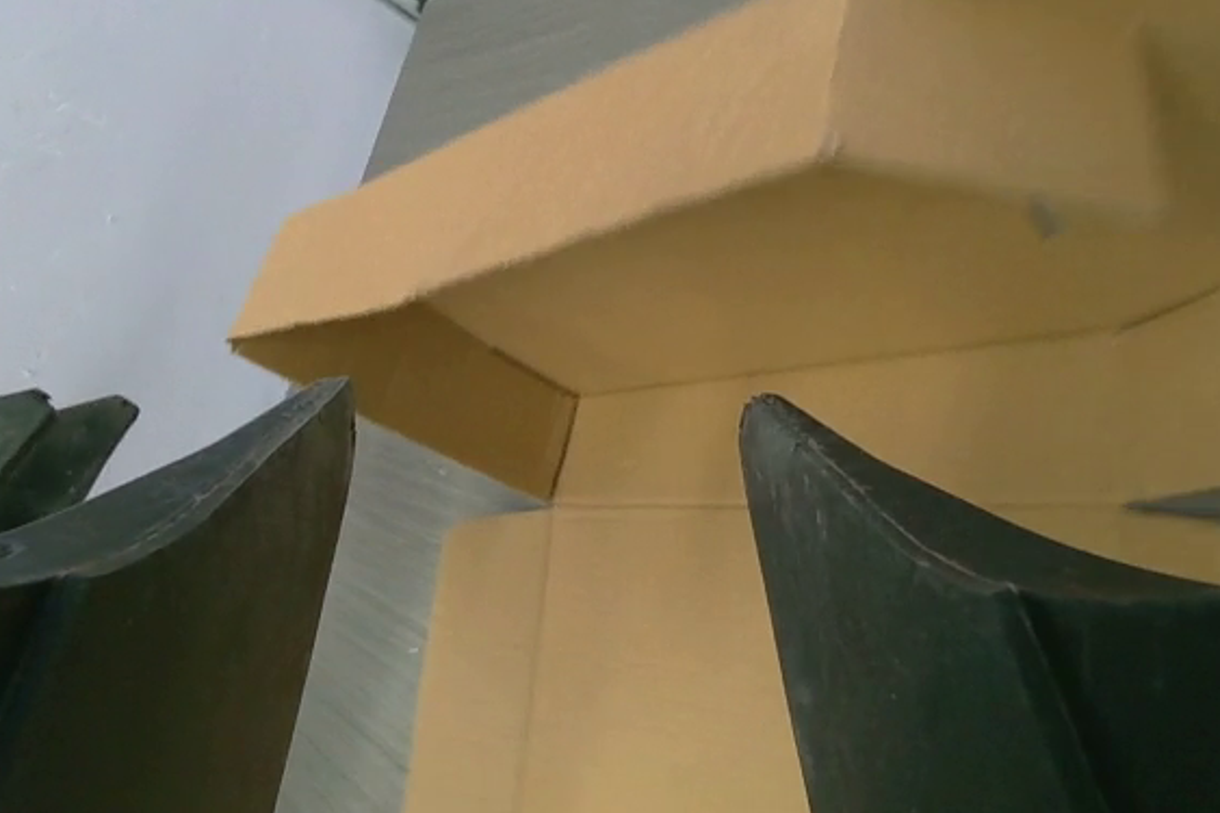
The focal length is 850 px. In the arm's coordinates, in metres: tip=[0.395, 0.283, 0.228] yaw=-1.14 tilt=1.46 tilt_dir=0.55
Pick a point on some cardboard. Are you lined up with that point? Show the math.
Cardboard: pixel (544, 324)
Going straight down, the gripper lands at: (1003, 589)
Gap right in the picture: about -0.120 m
Gap up in the picture: about 0.108 m
Picture right, in the arm's axes = (cos(yaw), sin(yaw)) = (cos(-1.14), sin(-1.14)) = (0.418, -0.909)
Picture up, in the arm's axes = (-sin(yaw), cos(yaw)) = (0.909, 0.418)
Move = gap right * picture right + gap up * picture up = -0.120 * (0.418, -0.909) + 0.108 * (0.909, 0.418) = (0.048, 0.154) m
New position = tip + move = (0.395, 0.283) + (0.048, 0.154) = (0.443, 0.437) m
Distance to move = sqrt(0.048^2 + 0.154^2) = 0.161 m
Lined up (within 0.02 m)? 0.161 >= 0.02, so no
